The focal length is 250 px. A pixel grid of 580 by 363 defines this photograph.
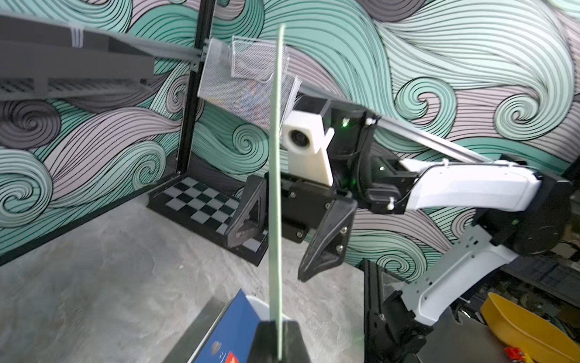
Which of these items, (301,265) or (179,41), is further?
(179,41)

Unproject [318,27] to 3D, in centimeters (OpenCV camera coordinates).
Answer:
(7.5, -38.8, 68.6)

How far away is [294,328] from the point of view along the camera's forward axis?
0.275 ft

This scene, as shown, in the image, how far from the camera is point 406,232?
2.594 feet

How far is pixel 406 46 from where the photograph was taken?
651mm

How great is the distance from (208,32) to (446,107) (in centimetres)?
69.8

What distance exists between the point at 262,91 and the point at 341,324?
0.589 metres

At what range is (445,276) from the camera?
0.468 m

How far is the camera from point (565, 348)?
2.407ft

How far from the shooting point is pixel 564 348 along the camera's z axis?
73.6 cm

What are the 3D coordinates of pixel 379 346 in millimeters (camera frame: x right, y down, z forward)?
(197, 342, 550)

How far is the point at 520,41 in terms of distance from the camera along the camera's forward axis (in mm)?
595

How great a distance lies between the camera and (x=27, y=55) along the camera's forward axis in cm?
27.5

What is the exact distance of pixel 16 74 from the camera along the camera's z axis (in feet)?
0.893

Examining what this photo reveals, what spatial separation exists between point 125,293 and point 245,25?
2.330 feet

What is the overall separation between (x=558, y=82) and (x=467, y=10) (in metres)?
0.256

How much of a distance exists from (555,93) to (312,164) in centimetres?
69.8

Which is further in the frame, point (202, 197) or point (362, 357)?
point (202, 197)

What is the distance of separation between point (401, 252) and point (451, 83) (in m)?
0.474

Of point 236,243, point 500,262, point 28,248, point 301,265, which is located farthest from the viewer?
point 28,248

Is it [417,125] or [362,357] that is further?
[417,125]

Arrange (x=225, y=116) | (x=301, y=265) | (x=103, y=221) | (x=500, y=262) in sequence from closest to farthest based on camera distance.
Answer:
(x=301, y=265) < (x=500, y=262) < (x=103, y=221) < (x=225, y=116)

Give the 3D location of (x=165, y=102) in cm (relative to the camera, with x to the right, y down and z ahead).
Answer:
(-37.6, -22.3, 73.8)
